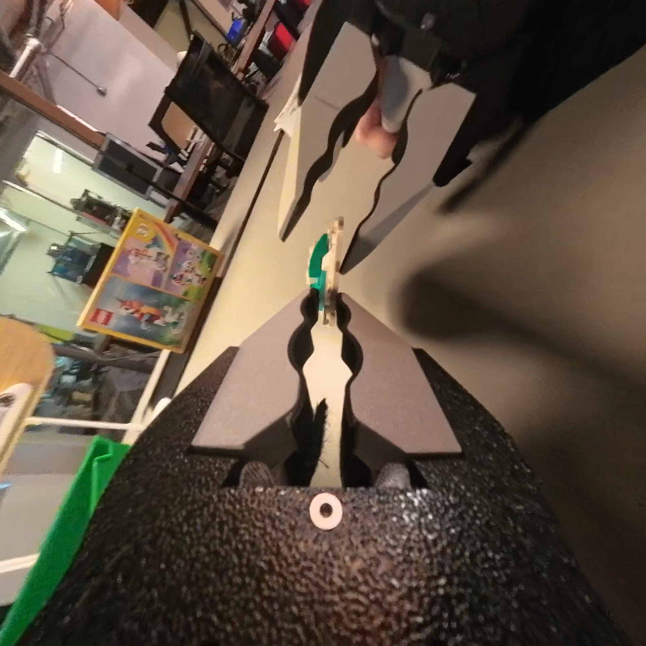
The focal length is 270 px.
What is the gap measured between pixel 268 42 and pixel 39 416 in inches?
270.31

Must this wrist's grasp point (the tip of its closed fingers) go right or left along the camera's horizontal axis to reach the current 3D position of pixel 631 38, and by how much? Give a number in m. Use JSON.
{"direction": "right", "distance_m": 0.152}

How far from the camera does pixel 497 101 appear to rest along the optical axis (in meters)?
0.126

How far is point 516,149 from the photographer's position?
163 mm

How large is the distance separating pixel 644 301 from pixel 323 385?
16.9cm

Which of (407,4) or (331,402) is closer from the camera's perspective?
(407,4)

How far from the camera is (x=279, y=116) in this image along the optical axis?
1.768ft

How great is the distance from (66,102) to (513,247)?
7.662 meters

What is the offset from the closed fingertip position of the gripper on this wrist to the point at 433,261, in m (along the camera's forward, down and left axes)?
(0.024, -0.025, -0.072)

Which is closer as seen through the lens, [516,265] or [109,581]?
[109,581]

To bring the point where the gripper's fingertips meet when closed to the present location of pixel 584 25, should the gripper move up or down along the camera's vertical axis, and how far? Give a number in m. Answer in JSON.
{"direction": "up", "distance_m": 0.138}

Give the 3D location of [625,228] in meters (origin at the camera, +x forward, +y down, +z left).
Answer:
(0.115, -0.040, -0.128)

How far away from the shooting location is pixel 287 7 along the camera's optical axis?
4522 mm

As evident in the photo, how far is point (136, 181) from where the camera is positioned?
175.2cm

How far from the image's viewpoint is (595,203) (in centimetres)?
12.5

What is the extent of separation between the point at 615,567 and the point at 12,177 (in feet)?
22.452

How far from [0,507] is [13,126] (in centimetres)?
527.1

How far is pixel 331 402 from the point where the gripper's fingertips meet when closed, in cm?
8.4

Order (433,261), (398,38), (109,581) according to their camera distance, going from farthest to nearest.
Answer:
(433,261) > (398,38) > (109,581)

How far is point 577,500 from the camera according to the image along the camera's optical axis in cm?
9.7

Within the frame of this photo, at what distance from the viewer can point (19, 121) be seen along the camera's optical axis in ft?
13.622

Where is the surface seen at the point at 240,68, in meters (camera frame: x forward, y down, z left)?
(2.180, -2.047, 0.662)

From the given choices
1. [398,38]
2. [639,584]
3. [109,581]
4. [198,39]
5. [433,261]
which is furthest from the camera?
[198,39]

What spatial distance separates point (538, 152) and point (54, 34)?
742.7 cm

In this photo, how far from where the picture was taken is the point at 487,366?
0.437 ft

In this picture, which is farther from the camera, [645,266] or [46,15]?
[46,15]

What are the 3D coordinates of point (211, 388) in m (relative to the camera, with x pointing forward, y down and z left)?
(0.079, 0.019, 0.032)
